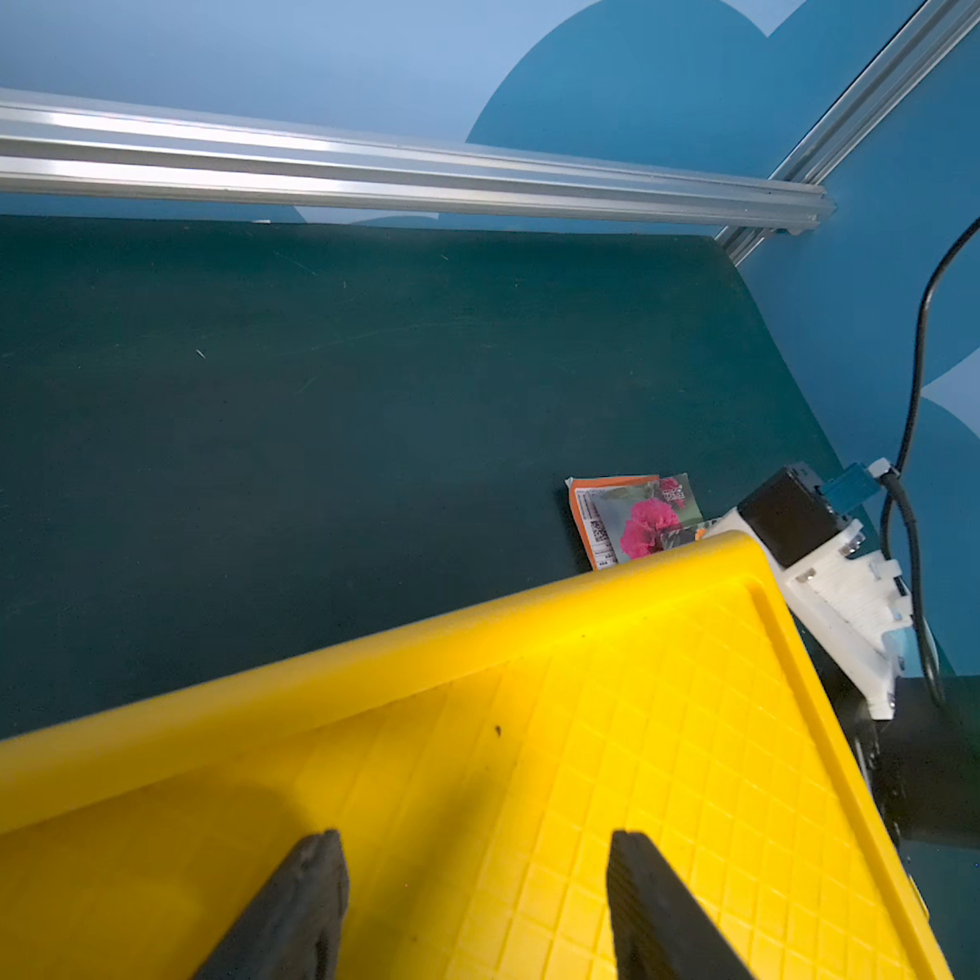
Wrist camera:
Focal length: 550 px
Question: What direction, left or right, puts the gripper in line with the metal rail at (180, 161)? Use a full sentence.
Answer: From the hand's current position, the metal rail at (180, 161) is to the left.

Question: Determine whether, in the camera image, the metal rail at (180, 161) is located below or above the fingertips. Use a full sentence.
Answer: The metal rail at (180, 161) appears above the fingertips in the camera image.

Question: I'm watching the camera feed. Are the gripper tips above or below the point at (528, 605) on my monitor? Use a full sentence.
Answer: The gripper tips appear below the point at (528, 605) in the 2D image.

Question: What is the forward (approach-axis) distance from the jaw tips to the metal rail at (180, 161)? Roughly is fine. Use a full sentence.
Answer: The fingertips would come level with the metal rail at (180, 161) after a forward move of 31 cm.

